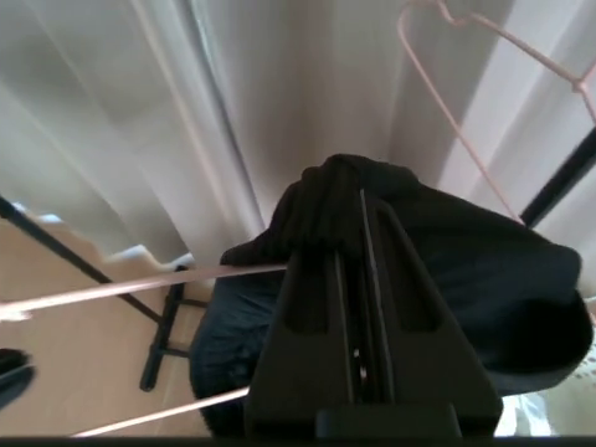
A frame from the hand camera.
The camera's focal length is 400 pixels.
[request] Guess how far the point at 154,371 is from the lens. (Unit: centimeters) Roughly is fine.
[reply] 123 centimeters
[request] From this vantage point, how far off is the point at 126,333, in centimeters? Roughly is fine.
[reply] 131 centimeters
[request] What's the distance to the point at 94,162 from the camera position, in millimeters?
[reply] 832 millimeters
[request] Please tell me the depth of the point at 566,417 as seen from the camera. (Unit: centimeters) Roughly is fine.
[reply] 109 centimeters
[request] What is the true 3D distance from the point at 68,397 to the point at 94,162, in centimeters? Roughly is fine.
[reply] 81 centimeters
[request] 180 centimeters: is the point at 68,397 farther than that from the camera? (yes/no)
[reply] no
